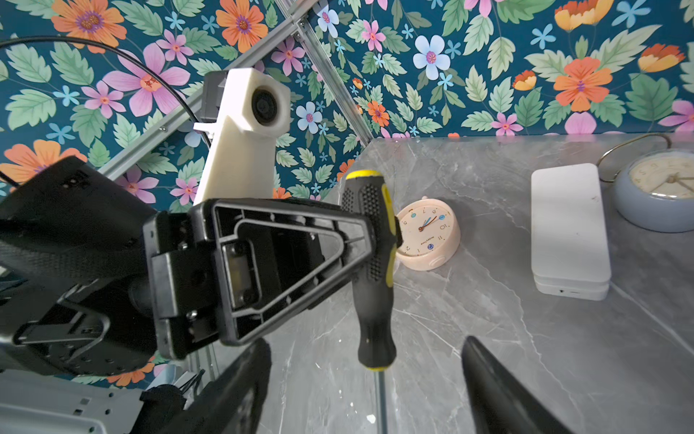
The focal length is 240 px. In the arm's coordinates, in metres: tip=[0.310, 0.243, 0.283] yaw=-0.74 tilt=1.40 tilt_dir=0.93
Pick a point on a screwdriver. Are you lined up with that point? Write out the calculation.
Screwdriver: at (373, 300)
Going straight down, the gripper lands at: (377, 362)
Gap right in the image ≈ 0.008 m
Gap up in the image ≈ 0.017 m
Image right, in the arm's axes = (cos(yaw), sin(yaw)) = (cos(-0.74), sin(-0.74)) = (0.738, -0.674)
Image up, in the arm's axes = (-sin(yaw), cos(yaw)) = (0.674, 0.738)
Move = gap right × image right + gap up × image up = 0.008 × (0.738, -0.674) + 0.017 × (0.674, 0.738) = (0.017, 0.007) m
New position = tip + move = (0.310, 0.243) + (0.017, 0.007) = (0.327, 0.250) m
Length of the move = √(0.017² + 0.007²) = 0.018 m
Lined up (within 0.02 m)? 0.018 < 0.02, so yes
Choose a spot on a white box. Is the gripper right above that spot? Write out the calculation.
White box: at (568, 229)
Going straight down, the gripper lands at: (377, 362)
Gap right in the image ≈ 0.160 m
Gap up in the image ≈ 0.161 m
Image right, in the arm's axes = (cos(yaw), sin(yaw)) = (cos(-0.74), sin(-0.74)) = (0.738, -0.674)
Image up, in the arm's axes = (-sin(yaw), cos(yaw)) = (0.674, 0.738)
Move = gap right × image right + gap up × image up = 0.160 × (0.738, -0.674) + 0.161 × (0.674, 0.738) = (0.227, 0.011) m
New position = tip + move = (0.310, 0.243) + (0.227, 0.011) = (0.537, 0.254) m
Length of the move = √(0.227² + 0.011²) = 0.227 m
Lined up (within 0.02 m)? 0.227 ≥ 0.02, so no
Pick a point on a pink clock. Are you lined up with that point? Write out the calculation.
Pink clock: at (427, 232)
Going straight down, the gripper lands at: (377, 362)
Gap right in the image ≈ 0.004 m
Gap up in the image ≈ 0.264 m
Image right, in the arm's axes = (cos(yaw), sin(yaw)) = (cos(-0.74), sin(-0.74)) = (0.738, -0.674)
Image up, in the arm's axes = (-sin(yaw), cos(yaw)) = (0.674, 0.738)
Move = gap right × image right + gap up × image up = 0.004 × (0.738, -0.674) + 0.264 × (0.674, 0.738) = (0.181, 0.192) m
New position = tip + move = (0.310, 0.243) + (0.181, 0.192) = (0.491, 0.435) m
Length of the move = √(0.181² + 0.192²) = 0.264 m
Lined up (within 0.02 m)? 0.264 ≥ 0.02, so no
